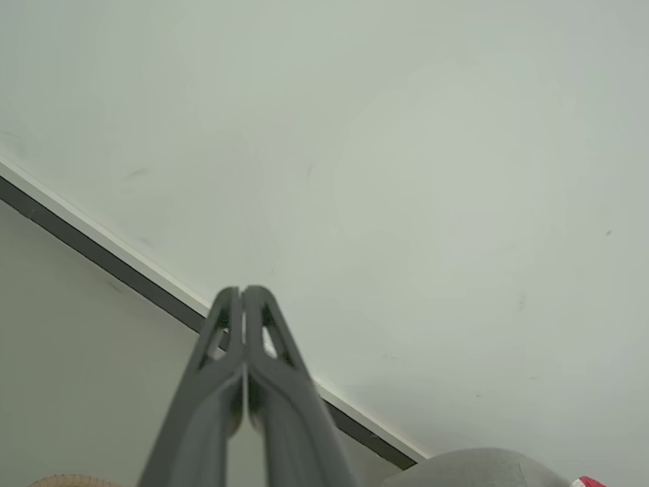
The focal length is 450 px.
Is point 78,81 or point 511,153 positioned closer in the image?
point 78,81

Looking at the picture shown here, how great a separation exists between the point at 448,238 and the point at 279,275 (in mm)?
279

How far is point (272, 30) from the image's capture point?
0.601 meters

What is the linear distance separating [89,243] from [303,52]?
0.467 metres

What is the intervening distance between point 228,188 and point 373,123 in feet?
0.766

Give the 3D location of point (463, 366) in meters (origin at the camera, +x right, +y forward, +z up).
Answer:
(0.259, 0.905, -0.236)

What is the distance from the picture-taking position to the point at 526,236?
77.1 centimetres

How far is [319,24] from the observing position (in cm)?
60.2

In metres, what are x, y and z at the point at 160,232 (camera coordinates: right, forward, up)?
(-0.277, 0.731, 0.019)

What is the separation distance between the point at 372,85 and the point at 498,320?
473 millimetres

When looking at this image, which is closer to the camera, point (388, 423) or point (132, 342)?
point (132, 342)

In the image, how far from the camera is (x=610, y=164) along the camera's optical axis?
2.362 feet

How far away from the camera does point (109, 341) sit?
0.660 m

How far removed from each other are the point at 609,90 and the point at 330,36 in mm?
375

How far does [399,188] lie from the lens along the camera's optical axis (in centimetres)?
72.0

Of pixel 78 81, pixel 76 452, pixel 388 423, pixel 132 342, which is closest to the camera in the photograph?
pixel 76 452

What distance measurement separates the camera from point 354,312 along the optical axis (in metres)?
0.832

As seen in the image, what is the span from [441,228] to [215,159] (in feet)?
1.215

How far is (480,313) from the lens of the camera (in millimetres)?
842

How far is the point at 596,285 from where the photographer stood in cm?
82.4

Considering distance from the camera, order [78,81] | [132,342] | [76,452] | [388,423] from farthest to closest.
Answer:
[388,423]
[132,342]
[78,81]
[76,452]

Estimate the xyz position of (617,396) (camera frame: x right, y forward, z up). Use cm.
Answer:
(55.8, 95.4, -29.7)

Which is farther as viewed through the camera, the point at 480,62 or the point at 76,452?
the point at 480,62
